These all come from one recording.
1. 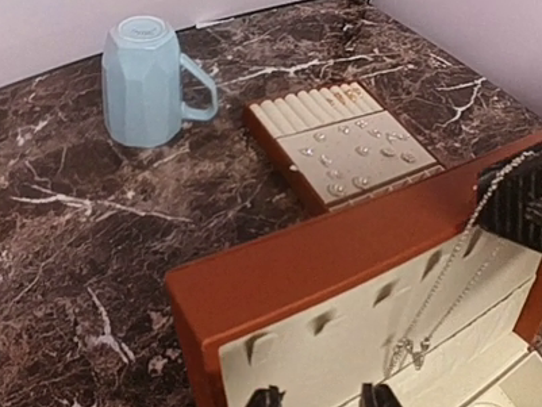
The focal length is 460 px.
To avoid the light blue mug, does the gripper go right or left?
right
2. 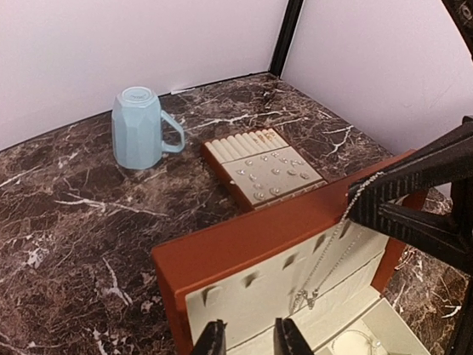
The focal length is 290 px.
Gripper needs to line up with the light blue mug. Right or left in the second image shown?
left
